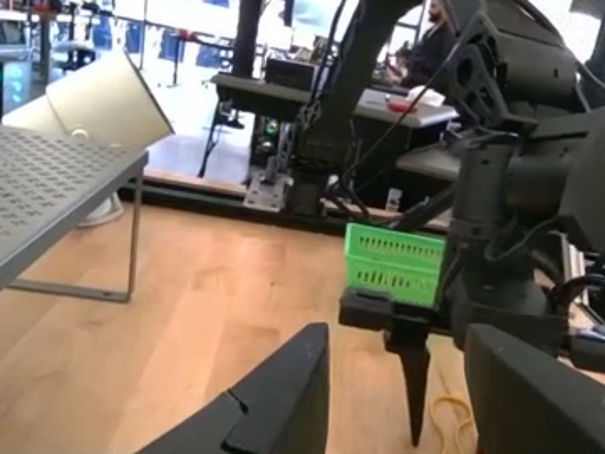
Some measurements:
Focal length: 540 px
From the lens, point (217, 391) is about 15.5 inches away.
The range from the camera to point (302, 324) is 19.9 inches.
Point (215, 51) sits 161.0 inches from the camera.
The scene depth at point (379, 0) is 21.4 inches.
The z-distance from the camera to point (411, 170) is 41.1 inches.
Comparing point (496, 273) with point (14, 82), the nearer to the camera is point (496, 273).
The 3D distance between point (411, 170) and point (496, 273) comes to 29.3 inches.
